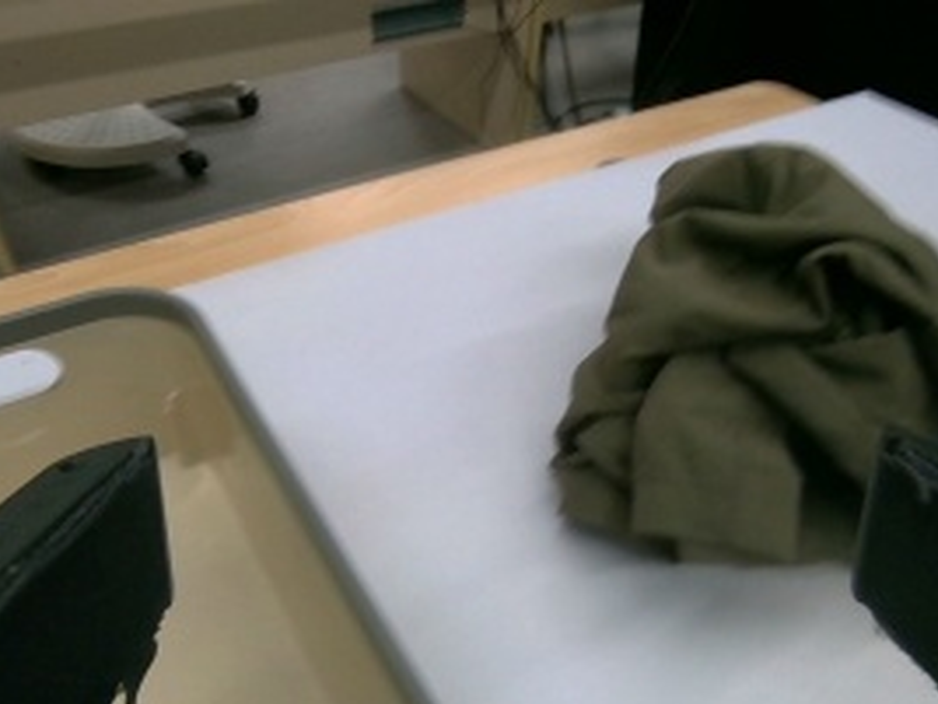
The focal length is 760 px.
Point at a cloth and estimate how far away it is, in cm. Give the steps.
Location: (768, 369)
Opposite edges: (559, 496), (933, 249)
Size in pixels = sqrt((933 - 559)**2 + (496 - 249)**2) = 448 px
True size ~ 15.9 cm
Distance = focal length * true size / size in pixels = 760 * 15.9 / 448 = 27.0 cm
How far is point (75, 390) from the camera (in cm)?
30.9
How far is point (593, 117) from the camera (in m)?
2.015
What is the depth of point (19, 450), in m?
0.312
